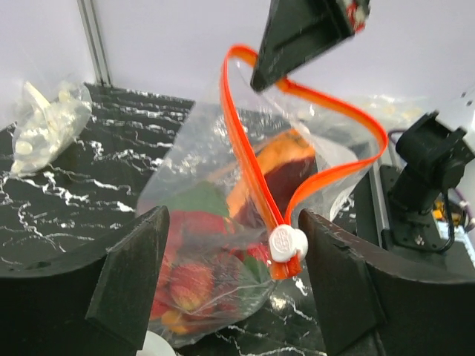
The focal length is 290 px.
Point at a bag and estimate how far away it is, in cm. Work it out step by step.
Location: (48, 125)
Edge pixels: (15, 127), (80, 132)
Size in the image = √((80 − 15)² + (132 − 127)²) = 65 px
Physical size ≈ 12.8 cm
Distance from the camera = focal length × physical size ÷ size in the image = 290 × 12.8 ÷ 65 = 57.1 cm
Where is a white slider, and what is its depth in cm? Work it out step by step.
Location: (287, 241)
Edge pixels: (269, 243), (307, 243)
Size in the image = 307 − 269 = 38 px
Physical size ≈ 1.5 cm
Distance from the camera = focal length × physical size ÷ size in the image = 290 × 1.5 ÷ 38 = 11.4 cm
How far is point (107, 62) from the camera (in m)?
0.80
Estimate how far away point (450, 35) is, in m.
0.57
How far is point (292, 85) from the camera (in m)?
0.26
